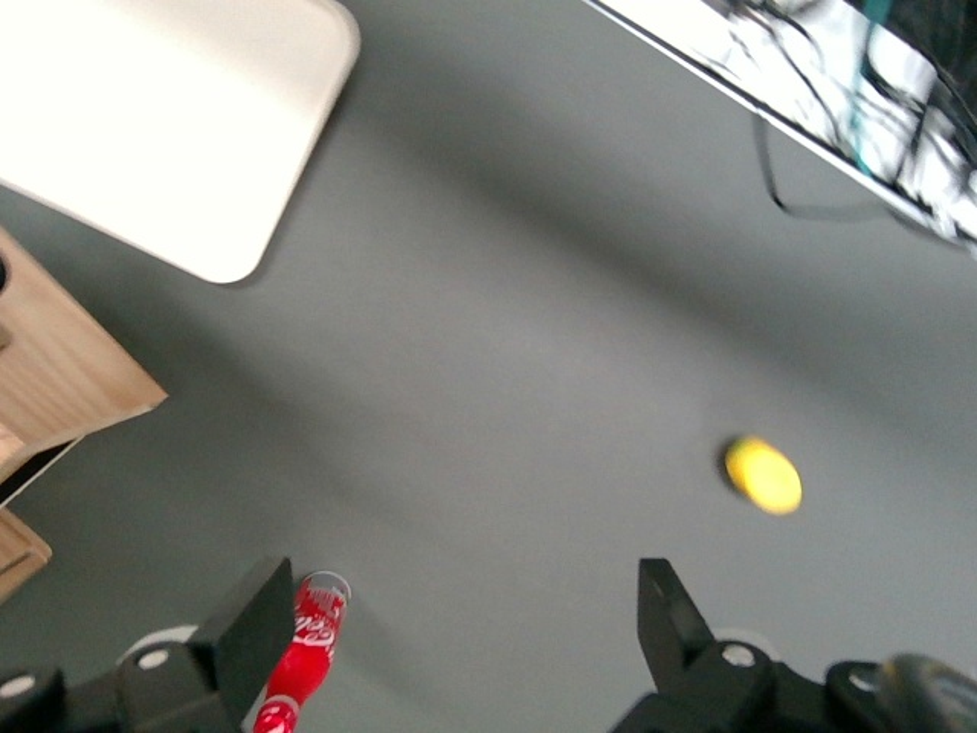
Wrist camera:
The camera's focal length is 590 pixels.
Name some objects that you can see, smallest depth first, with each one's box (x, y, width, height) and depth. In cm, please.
- wooden drawer cabinet: [0, 231, 165, 369], 31.6 cm
- white tabletop: [0, 0, 359, 283], 51.8 cm
- red soda can: [253, 571, 98, 162], 57.0 cm
- yellow ball: [725, 437, 78, 78], 60.9 cm

